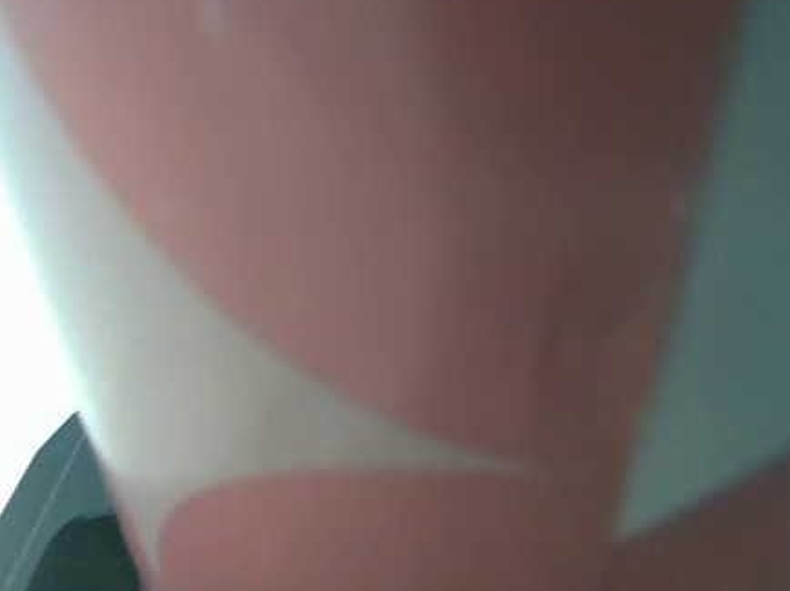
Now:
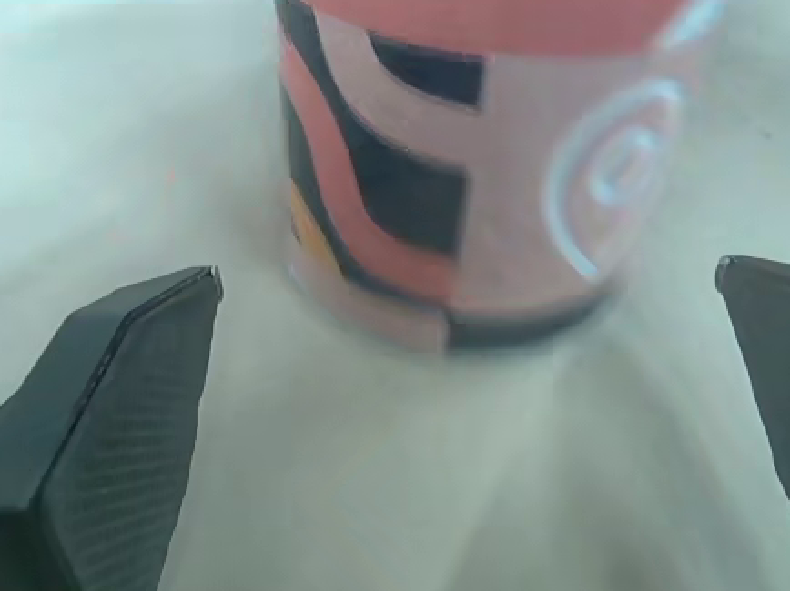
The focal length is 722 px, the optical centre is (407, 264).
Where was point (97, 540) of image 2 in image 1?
on the gripper
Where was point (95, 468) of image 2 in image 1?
on the gripper
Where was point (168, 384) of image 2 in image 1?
on the gripper
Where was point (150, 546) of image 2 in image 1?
on the gripper
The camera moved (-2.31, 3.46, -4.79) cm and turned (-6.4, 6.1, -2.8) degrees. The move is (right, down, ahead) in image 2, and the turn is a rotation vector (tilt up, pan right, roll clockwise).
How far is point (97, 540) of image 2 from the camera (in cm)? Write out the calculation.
Same point in image 1: it moves with the camera, so can't triangulate
Estimated depth ≈ 6.3 cm
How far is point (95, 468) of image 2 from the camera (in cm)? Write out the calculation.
Same point in image 1: it moves with the camera, so can't triangulate
Estimated depth ≈ 6.4 cm
